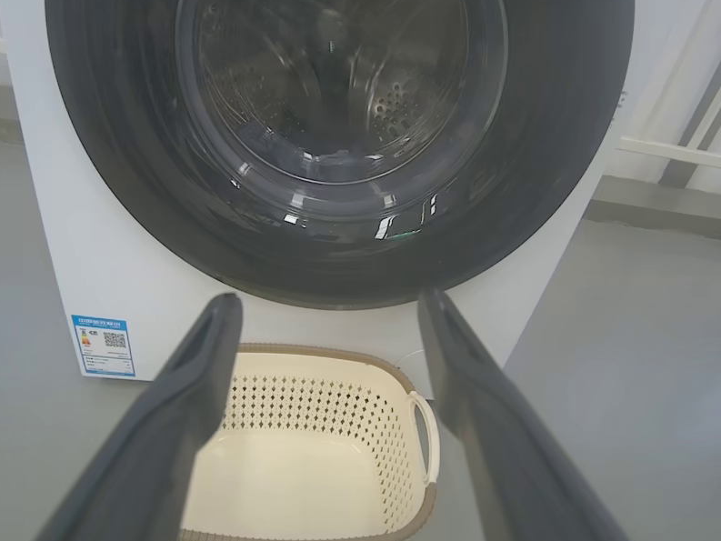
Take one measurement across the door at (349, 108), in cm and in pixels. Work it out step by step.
Real size ≈ 45.4 cm
Edge pixels: (66, 108), (613, 108)
Apparent size = 613 − 66 = 547 px
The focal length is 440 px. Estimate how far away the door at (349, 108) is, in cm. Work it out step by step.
Depth = focal length × real size / apparent size = 440 × 45.4 / 547 = 36.5 cm
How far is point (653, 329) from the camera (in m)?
0.886
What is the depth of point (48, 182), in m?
0.422
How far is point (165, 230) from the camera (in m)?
0.418
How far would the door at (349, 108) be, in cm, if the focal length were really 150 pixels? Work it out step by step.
Depth = focal length × real size / apparent size = 150 × 45.4 / 547 = 12.4 cm
